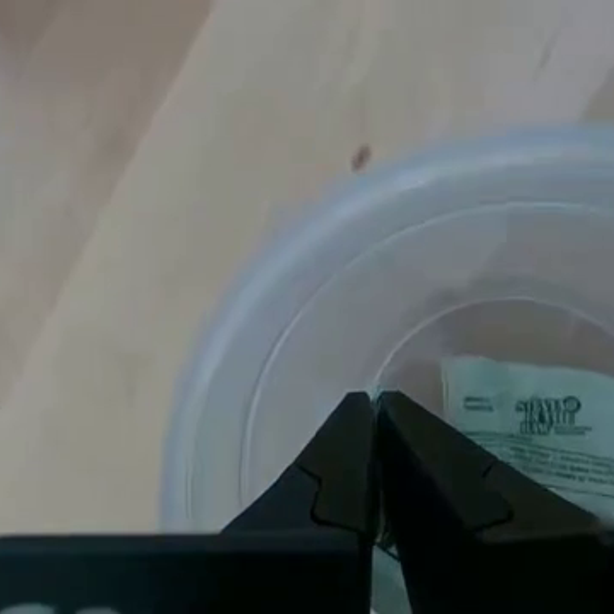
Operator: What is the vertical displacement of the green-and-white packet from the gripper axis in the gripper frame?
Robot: 0.4 centimetres down
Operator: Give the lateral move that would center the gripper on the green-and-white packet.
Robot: 4.2 centimetres right
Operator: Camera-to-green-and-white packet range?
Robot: 11.0 centimetres
